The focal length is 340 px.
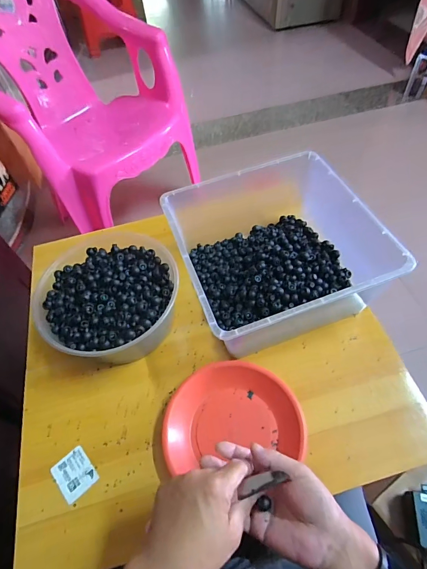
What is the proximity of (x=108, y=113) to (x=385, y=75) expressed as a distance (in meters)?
1.34

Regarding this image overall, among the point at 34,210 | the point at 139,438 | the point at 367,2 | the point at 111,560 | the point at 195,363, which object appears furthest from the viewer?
the point at 367,2

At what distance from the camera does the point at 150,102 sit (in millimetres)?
1184

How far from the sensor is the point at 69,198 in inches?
41.03

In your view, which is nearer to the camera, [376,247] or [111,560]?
[111,560]

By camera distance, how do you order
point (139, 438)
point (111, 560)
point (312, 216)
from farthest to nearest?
point (312, 216), point (139, 438), point (111, 560)

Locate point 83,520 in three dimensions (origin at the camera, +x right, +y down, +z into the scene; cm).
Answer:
(-17.2, 31.3, 44.0)

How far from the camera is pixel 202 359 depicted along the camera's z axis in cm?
55.4

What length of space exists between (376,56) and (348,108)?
1.157ft

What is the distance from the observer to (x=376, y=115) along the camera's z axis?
1.70m

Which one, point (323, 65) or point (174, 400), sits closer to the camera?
point (174, 400)

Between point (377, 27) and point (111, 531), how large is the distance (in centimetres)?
268.4

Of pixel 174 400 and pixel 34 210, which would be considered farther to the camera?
pixel 34 210

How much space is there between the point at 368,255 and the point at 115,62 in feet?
8.31

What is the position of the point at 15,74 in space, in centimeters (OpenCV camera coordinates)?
(-62.7, -66.4, 108.2)

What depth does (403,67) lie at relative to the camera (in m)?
1.71

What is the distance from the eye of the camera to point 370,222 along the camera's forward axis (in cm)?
51.4

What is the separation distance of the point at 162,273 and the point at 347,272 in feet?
1.05

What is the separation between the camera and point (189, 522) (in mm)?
308

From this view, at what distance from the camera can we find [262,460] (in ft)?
1.24

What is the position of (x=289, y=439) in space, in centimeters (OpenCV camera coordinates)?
(10.7, 21.7, 46.3)

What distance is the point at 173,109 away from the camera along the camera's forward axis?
45.34 inches

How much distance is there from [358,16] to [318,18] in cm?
23.5
